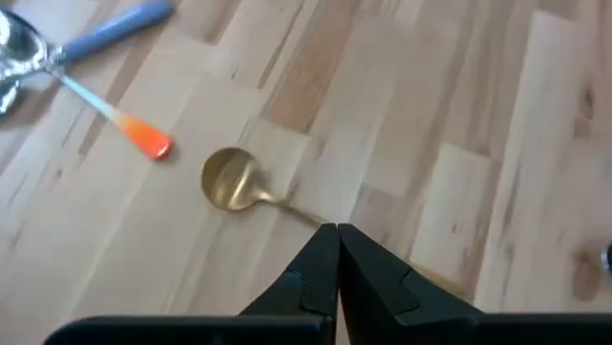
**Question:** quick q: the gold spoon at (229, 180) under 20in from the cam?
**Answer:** yep

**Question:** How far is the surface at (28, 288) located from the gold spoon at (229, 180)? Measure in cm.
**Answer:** 13.5cm

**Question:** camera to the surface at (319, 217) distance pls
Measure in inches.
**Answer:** 9.3in

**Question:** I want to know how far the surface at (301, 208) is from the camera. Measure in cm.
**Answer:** 23.7cm

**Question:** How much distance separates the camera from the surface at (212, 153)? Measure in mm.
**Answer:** 247mm

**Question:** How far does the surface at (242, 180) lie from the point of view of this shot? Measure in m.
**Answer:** 0.230m

